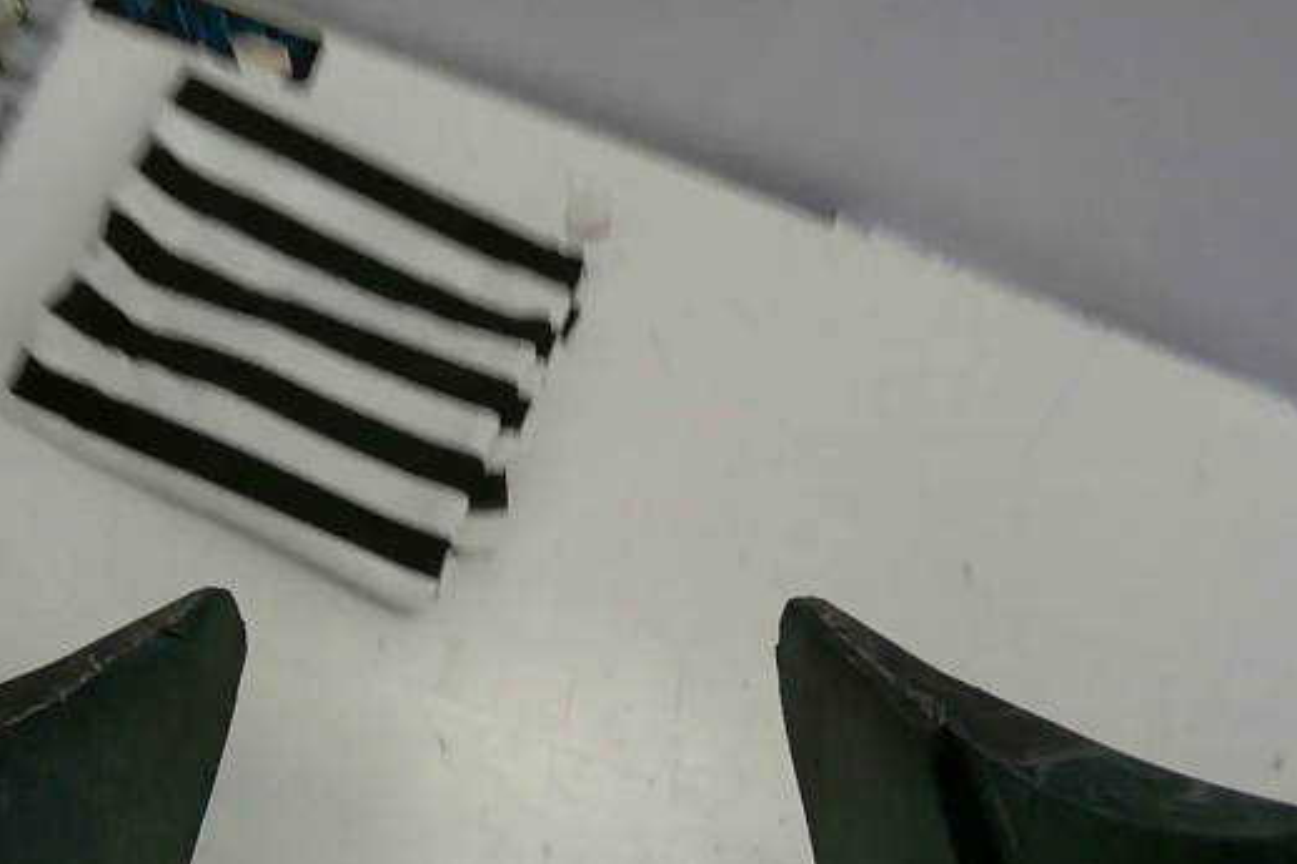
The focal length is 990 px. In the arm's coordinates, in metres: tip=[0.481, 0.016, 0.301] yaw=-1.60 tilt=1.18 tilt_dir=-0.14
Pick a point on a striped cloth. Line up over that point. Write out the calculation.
Striped cloth: pixel (299, 341)
Going straight down, the gripper lands at: (349, 729)
Error right in the image ≈ -0.034 m
Error up in the image ≈ 0.165 m
Image right, in the arm's axes = (cos(yaw), sin(yaw)) = (cos(-1.60), sin(-1.60)) = (-0.029, -1.000)
Image up, in the arm's axes = (-sin(yaw), cos(yaw)) = (1.000, -0.029)
Move = error right × image right + error up × image up = -0.034 × (-0.029, -1.000) + 0.165 × (1.000, -0.029) = (0.166, 0.029) m
New position = tip + move = (0.481, 0.016) + (0.166, 0.029) = (0.647, 0.045) m
Length of the move = √(0.166² + 0.029²) = 0.169 m
Lined up before the move (within 0.02 m)? 0.169 ≥ 0.02, so no
